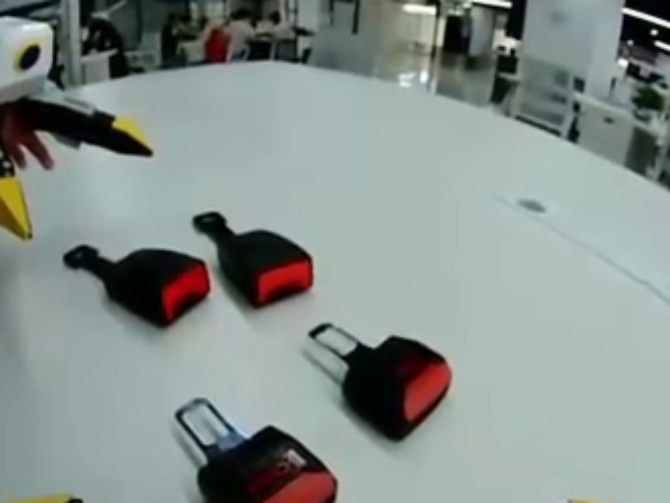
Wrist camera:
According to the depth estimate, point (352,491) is 18.3 cm from the camera.
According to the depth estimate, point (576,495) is 18.0 cm from the camera.
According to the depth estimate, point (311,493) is 16.1 cm from the camera.
